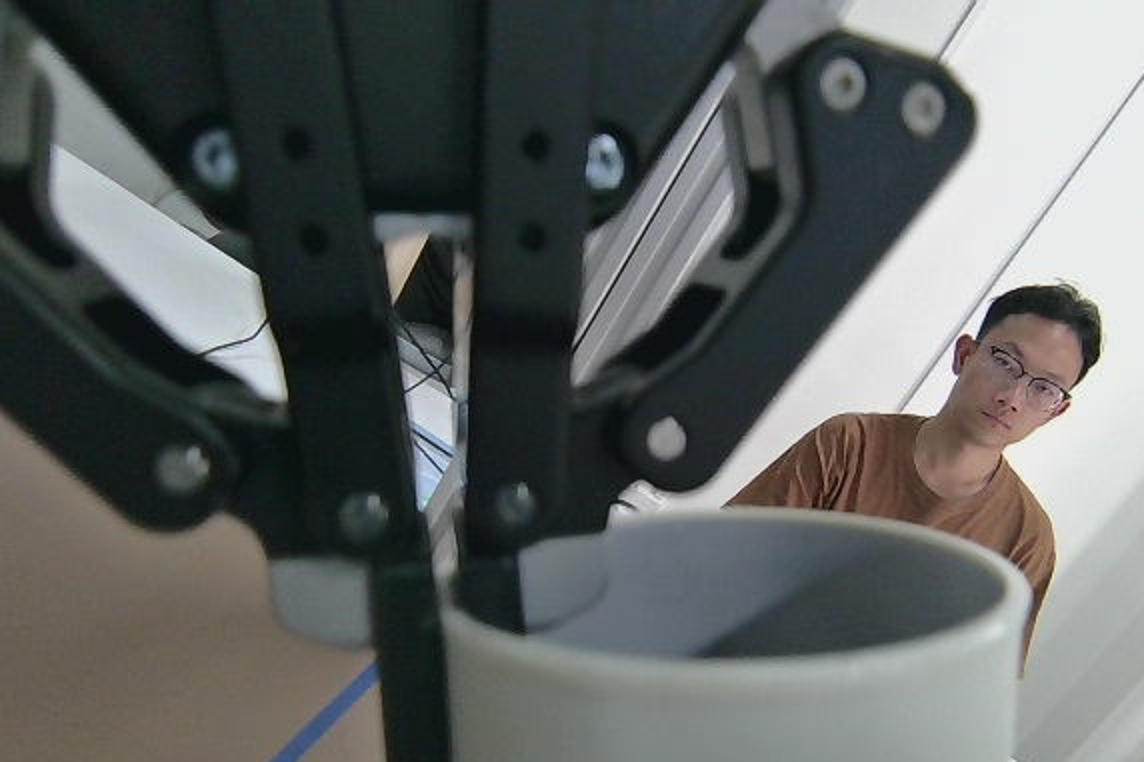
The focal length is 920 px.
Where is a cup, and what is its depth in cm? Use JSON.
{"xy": [735, 749], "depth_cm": 8.9}
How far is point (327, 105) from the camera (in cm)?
8.8
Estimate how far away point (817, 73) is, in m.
0.100
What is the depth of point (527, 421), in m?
0.101
